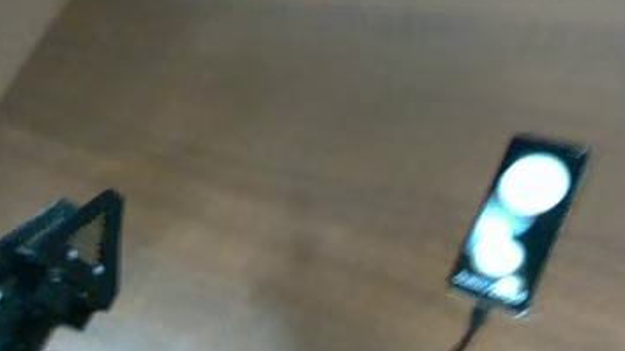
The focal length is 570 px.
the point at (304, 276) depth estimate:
56 cm.
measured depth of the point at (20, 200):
79 cm.
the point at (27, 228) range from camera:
48 cm.
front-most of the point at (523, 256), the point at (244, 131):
The point at (523, 256).
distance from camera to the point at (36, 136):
85 cm.
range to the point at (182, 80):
78 cm.
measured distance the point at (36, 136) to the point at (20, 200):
11 cm.
